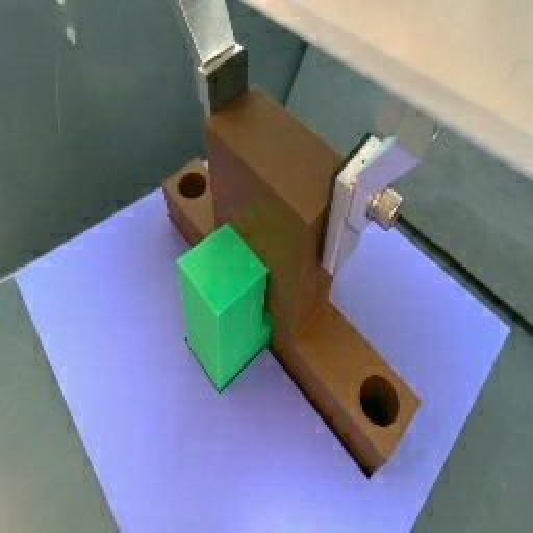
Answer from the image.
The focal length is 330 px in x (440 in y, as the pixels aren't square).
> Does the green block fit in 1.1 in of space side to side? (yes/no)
no
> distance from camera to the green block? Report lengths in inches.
Roughly 5.8 in from the viewpoint.
